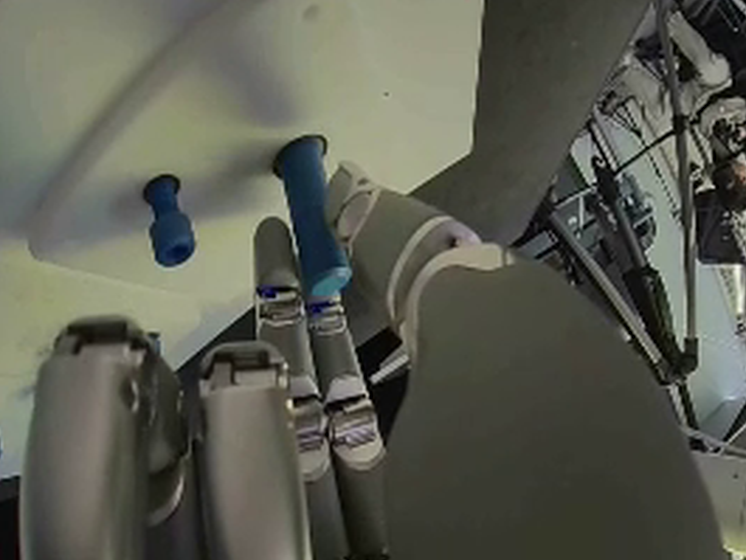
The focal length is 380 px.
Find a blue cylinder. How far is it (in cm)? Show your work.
Position in the image: (173, 240)
Opposite edges: (163, 175), (175, 264)
Size in the image = √((175 − 163)² + (264 − 175)²) = 90 px
Actual size ≈ 2.3 cm
Depth = focal length × actual size / size in the image = 380 × 2.3 / 90 = 9.7 cm
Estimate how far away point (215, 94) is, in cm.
8.6
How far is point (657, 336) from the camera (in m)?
0.630
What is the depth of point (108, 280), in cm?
11.5
